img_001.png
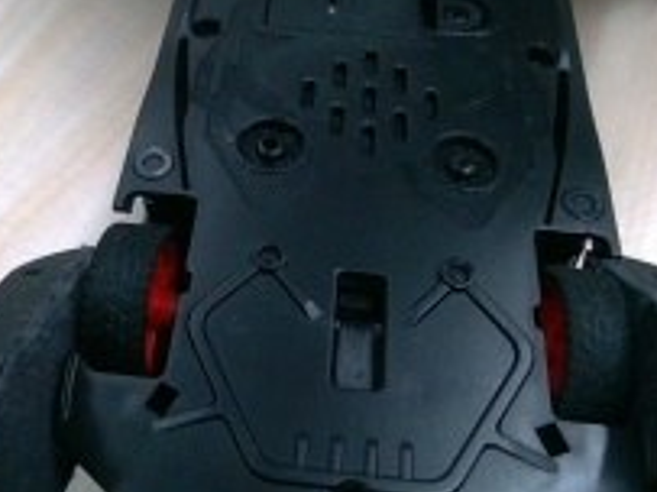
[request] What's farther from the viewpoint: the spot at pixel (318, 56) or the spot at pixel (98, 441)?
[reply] The spot at pixel (318, 56)
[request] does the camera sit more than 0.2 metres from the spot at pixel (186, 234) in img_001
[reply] No
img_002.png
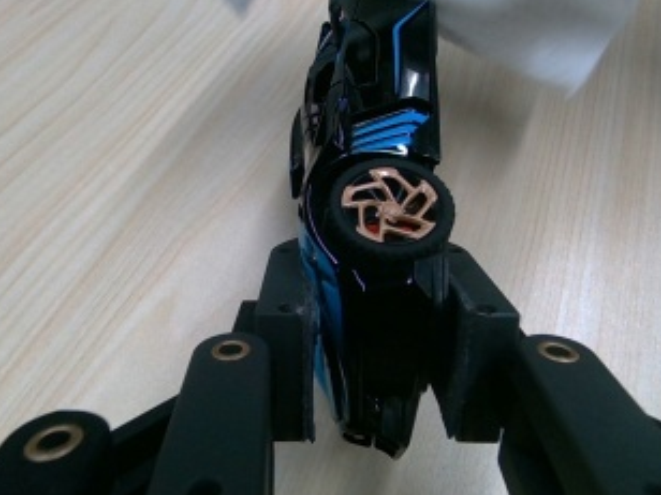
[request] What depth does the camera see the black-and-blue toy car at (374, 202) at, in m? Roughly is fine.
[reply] About 0.08 metres
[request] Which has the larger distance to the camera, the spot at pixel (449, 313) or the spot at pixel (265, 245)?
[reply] The spot at pixel (265, 245)
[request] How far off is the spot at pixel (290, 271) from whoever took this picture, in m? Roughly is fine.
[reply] About 0.09 metres
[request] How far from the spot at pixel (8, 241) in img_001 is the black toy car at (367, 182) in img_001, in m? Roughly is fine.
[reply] About 0.08 metres
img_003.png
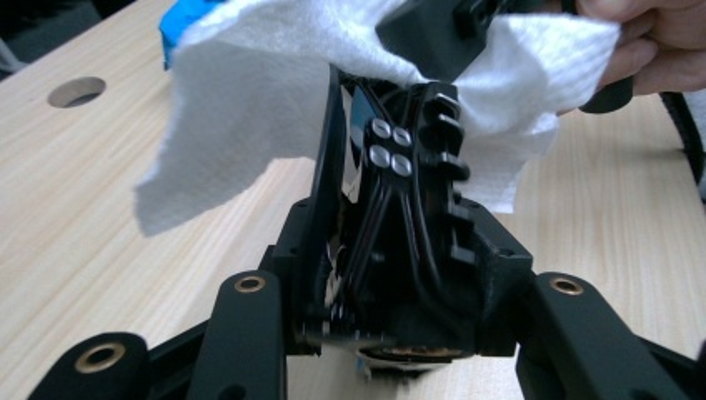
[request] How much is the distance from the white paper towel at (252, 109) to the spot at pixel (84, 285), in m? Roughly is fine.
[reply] About 0.19 metres
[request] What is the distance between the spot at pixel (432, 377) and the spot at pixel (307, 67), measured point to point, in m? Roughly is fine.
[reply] About 0.16 metres
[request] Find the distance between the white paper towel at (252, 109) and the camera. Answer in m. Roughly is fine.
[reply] About 0.10 metres
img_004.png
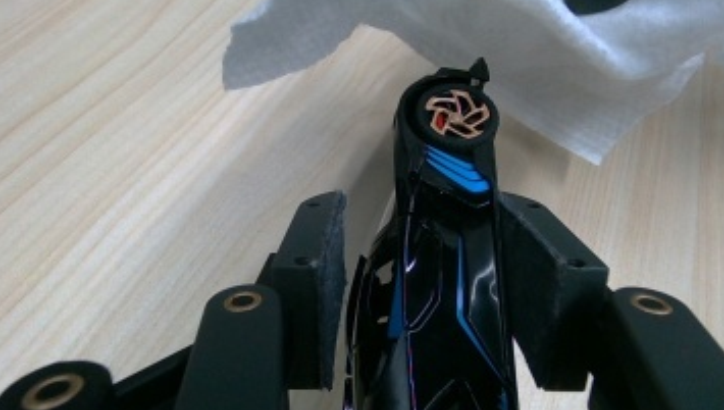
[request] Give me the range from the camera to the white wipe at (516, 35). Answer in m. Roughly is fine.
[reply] About 0.13 metres
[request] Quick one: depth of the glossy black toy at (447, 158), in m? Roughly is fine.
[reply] About 0.09 metres
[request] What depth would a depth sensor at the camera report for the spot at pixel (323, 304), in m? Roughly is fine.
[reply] About 0.08 metres
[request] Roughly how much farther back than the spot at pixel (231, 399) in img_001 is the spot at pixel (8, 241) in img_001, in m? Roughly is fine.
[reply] About 0.05 metres
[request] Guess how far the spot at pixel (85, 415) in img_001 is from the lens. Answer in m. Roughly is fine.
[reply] About 0.07 metres
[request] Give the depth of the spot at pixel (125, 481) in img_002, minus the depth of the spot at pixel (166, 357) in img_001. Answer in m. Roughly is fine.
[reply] -0.02 metres
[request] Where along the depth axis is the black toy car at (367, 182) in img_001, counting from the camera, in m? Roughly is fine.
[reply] About 0.09 metres
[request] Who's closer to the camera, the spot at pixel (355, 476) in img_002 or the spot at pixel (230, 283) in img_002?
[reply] The spot at pixel (355, 476) in img_002
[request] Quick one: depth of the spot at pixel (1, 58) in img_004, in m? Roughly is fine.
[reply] About 0.19 metres
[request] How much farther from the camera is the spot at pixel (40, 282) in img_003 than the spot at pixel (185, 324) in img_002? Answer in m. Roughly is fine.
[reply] 0.07 metres
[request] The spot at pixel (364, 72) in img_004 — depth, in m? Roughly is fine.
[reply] About 0.21 metres
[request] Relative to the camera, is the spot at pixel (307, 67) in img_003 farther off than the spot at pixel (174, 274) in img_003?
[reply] No
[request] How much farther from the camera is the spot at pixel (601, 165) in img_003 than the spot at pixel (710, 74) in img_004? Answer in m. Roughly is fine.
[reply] 0.04 metres
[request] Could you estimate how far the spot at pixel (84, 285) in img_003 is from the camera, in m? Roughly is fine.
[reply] About 0.21 metres
